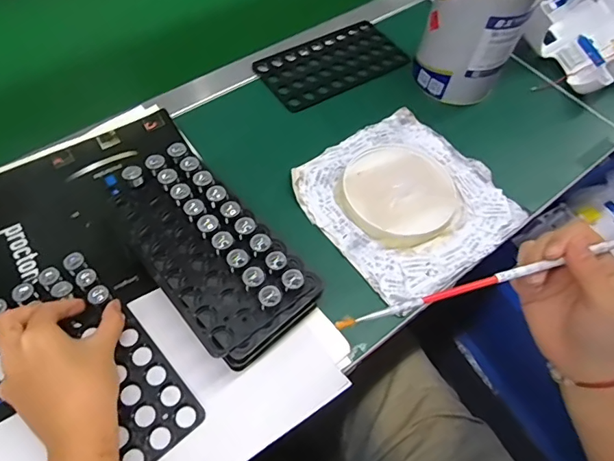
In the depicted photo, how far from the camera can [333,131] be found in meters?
0.553

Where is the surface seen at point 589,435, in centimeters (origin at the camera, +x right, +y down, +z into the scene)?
(23.0, 16.7, 38.9)

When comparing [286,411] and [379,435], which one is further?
[379,435]

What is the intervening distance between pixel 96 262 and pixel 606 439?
0.461 m

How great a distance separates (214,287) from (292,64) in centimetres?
35.1

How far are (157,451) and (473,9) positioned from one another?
52.0cm

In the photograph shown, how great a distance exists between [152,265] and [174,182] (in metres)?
0.081

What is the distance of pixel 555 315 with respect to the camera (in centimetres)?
37.4

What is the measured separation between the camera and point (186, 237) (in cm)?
40.9

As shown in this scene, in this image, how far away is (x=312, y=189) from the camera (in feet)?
1.660

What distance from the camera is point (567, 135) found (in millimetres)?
625

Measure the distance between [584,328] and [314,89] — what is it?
1.299 ft

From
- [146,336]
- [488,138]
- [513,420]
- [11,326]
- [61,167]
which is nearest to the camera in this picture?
[11,326]

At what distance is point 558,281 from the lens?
372mm

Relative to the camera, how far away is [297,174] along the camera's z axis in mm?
506

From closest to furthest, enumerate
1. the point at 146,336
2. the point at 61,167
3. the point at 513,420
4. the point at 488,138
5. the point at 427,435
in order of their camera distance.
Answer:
the point at 146,336, the point at 61,167, the point at 427,435, the point at 488,138, the point at 513,420

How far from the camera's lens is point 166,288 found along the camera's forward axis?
1.242 ft

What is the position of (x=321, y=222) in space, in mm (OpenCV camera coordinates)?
(15, -8, 486)

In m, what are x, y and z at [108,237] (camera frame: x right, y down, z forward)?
(-0.195, 0.007, 0.452)

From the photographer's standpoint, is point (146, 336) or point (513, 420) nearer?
point (146, 336)

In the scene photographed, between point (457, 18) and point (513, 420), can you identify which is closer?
point (457, 18)

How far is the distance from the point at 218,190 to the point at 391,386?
0.359 m

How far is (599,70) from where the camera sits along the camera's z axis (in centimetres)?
60.3
